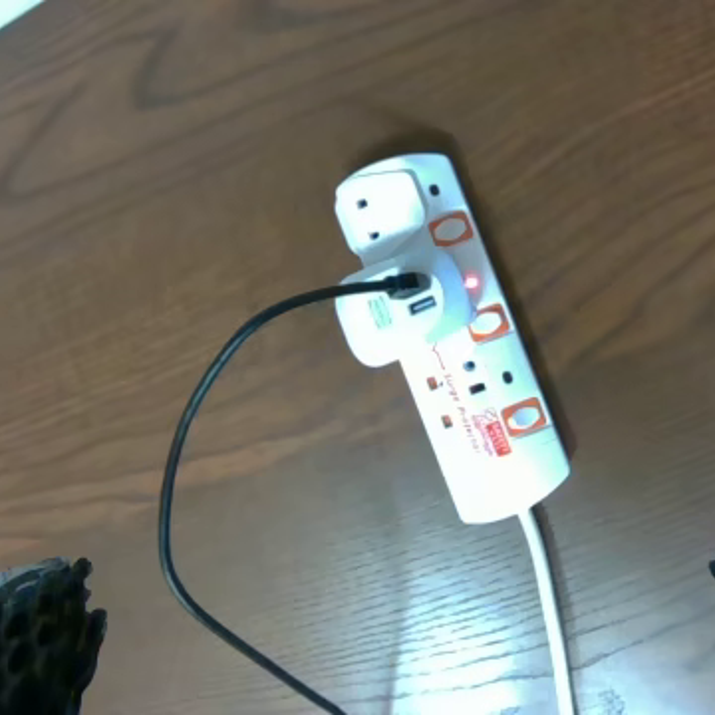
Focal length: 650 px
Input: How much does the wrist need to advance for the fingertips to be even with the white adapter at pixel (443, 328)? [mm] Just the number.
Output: 233
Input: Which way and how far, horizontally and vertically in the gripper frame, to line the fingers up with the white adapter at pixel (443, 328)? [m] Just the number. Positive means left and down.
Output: [-0.029, 0.053]
